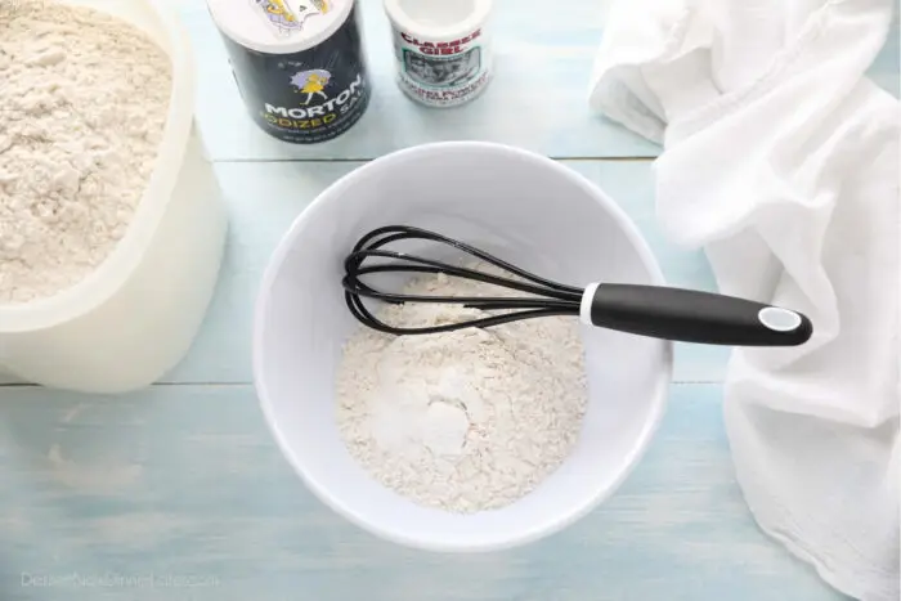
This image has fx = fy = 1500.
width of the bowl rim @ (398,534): 24.0 centimeters.
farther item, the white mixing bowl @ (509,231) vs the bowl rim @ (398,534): The white mixing bowl.
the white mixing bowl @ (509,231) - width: 24.6 centimeters.
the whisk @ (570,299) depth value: 88.9 centimeters.
